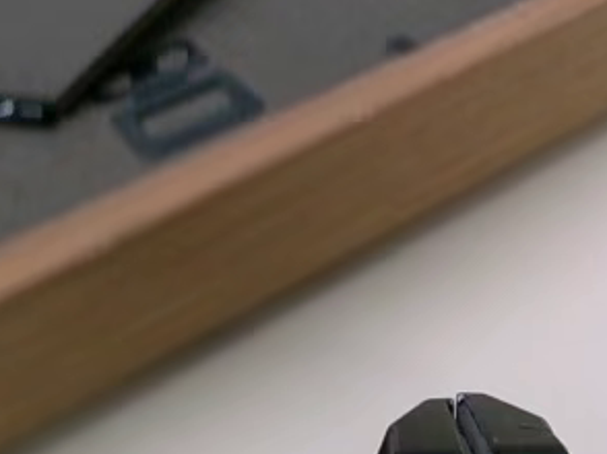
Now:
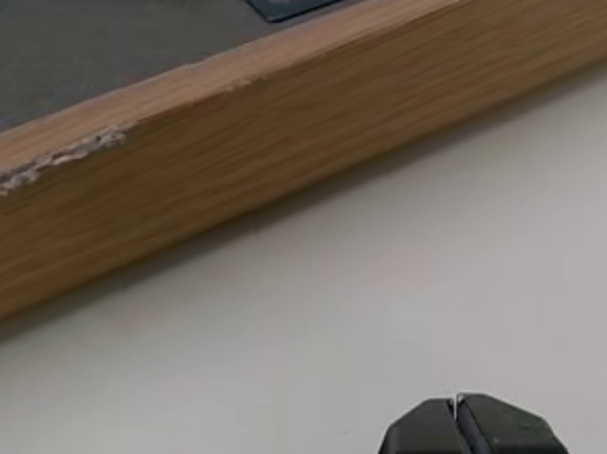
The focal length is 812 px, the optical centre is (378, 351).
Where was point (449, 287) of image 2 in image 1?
[364, 443]
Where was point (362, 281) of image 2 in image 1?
[264, 441]
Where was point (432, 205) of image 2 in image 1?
[345, 337]
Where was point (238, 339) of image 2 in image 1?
out of view
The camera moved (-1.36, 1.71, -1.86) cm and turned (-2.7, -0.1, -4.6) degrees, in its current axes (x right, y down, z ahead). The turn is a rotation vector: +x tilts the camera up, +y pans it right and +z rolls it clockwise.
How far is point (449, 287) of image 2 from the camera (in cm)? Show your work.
Match in image 1: (364, 443)
Lens distortion: small
With the camera's turn undone = (364, 443) rotated by (2.7, 0.1, 4.6) degrees = (360, 403)
Parallax in y = 403 - 287 = 116 px
Pixels from centre = 403 - 351 = 52 px
Depth = (focal length * move down - pixels from centre * move ahead) / parallax = (812 * 1.71 - 52 * (-1.86)) / 116 = (1388.52 - (-96.72)) / 116 = 1485.24 / 116 = 12.8 cm
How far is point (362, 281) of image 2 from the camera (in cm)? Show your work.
Match in image 1: (264, 441)
Lens distortion: small
With the camera's turn undone = (264, 441) rotated by (2.7, 0.1, 4.6) degrees = (261, 393)
Parallax in y = 393 - 281 = 112 px
Pixels from centre = 393 - 351 = 42 px
Depth = (focal length * move down - pixels from centre * move ahead) / parallax = (812 * 1.71 - 42 * (-1.86)) / 112 = (1388.52 - (-78.12)) / 112 = 1466.64 / 112 = 13.1 cm
